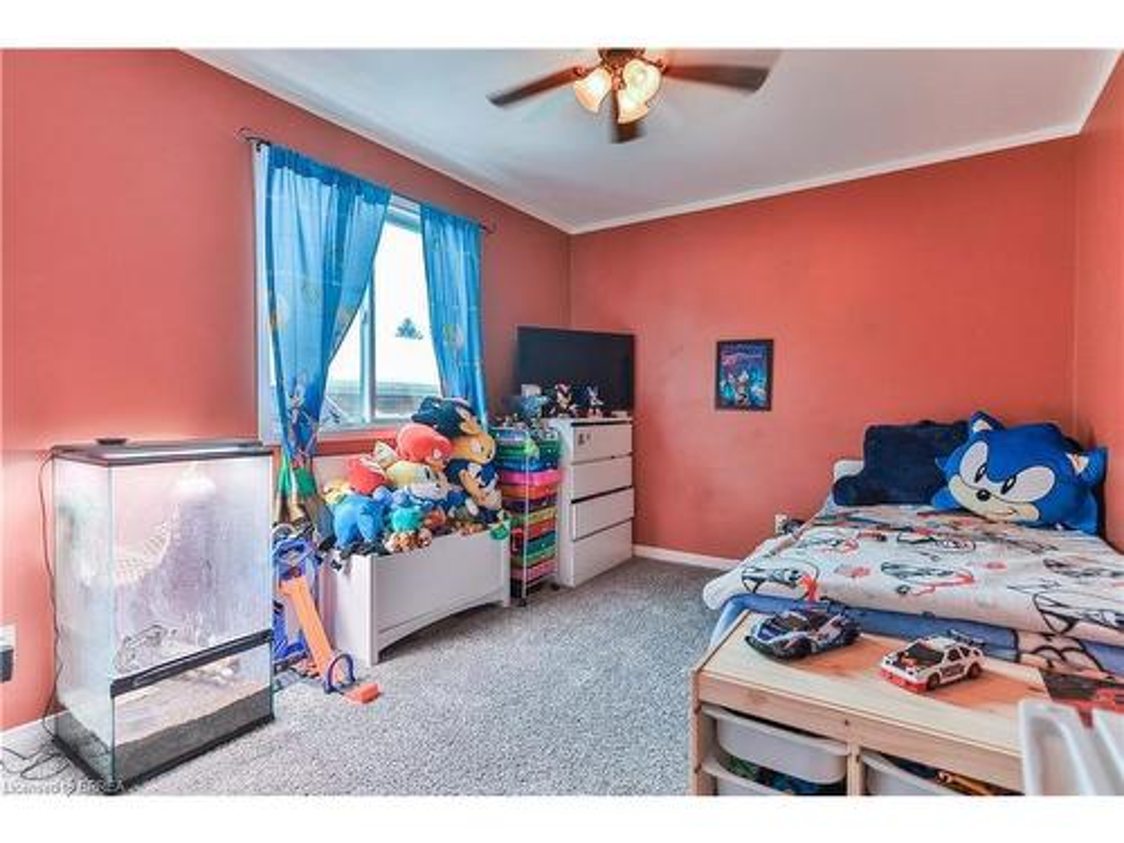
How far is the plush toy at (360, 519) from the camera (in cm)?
234.6
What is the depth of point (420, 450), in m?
2.619
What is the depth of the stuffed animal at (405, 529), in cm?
239.3
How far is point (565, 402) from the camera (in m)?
3.531
